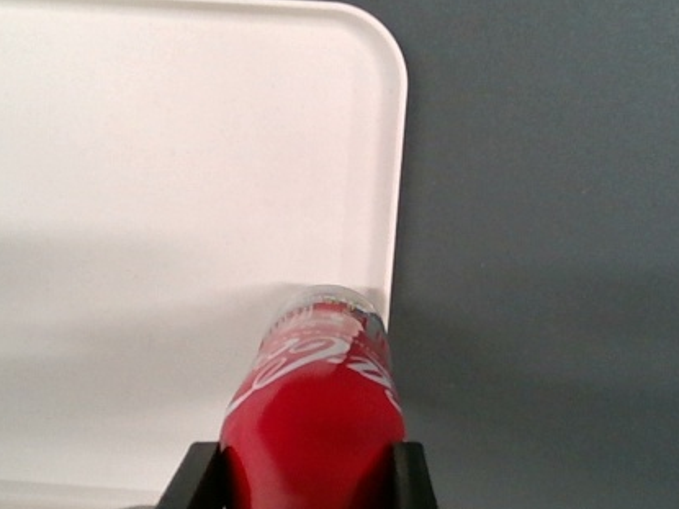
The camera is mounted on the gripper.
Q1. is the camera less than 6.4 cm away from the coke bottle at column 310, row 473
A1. Nope.

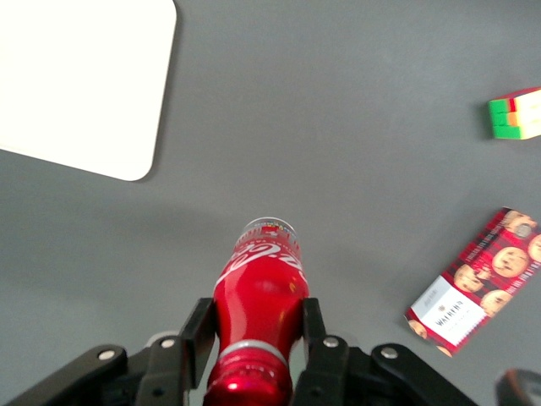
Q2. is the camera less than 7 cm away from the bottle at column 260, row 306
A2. Nope.

